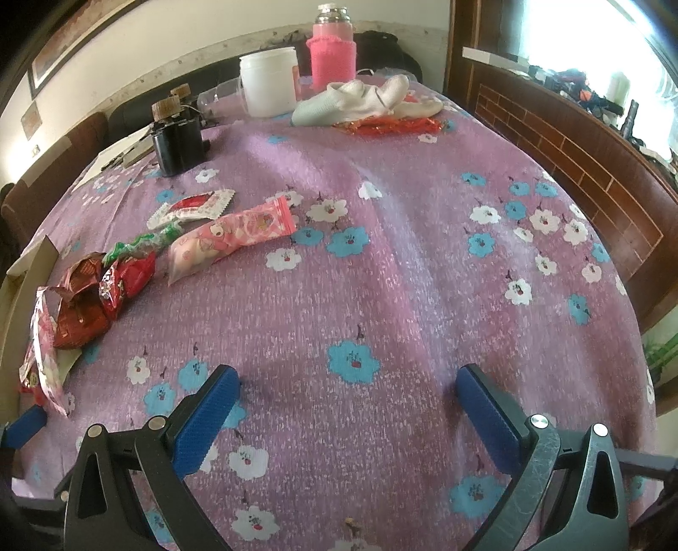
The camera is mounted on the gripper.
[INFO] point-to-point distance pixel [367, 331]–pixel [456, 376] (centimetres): 4.7
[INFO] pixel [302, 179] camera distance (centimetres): 18.8
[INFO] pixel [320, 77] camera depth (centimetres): 32.6
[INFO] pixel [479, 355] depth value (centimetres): 11.2
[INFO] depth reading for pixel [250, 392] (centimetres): 10.6
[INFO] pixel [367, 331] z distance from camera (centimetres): 12.2
